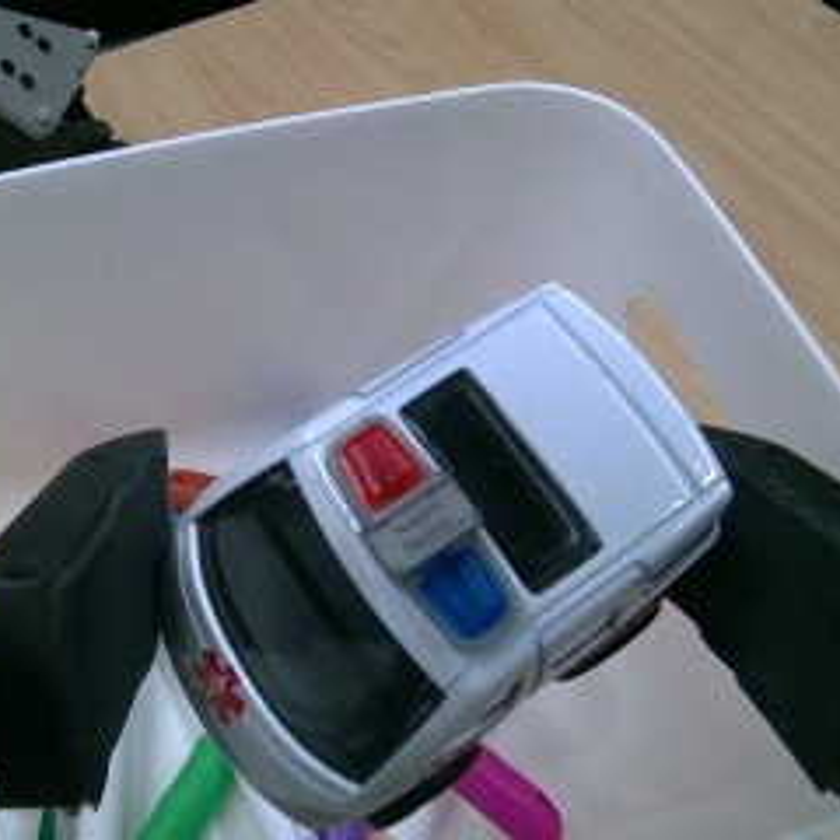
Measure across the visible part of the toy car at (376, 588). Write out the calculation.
True span ≈ 6.1 cm
Edge pixels: (200, 720), (658, 379)
Span in pixels = √((658 − 200)² + (720 − 379)²) = 571 px
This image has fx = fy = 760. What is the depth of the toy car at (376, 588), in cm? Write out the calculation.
Depth = focal length × true span / span in pixels = 760 × 6.1 / 571 = 8.1 cm
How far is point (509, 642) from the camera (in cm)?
7.4
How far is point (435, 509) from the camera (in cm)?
7.4
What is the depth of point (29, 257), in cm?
21.6
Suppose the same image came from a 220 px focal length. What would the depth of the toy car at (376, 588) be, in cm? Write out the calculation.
Depth = focal length × true span / span in pixels = 220 × 6.1 / 571 = 2.4 cm
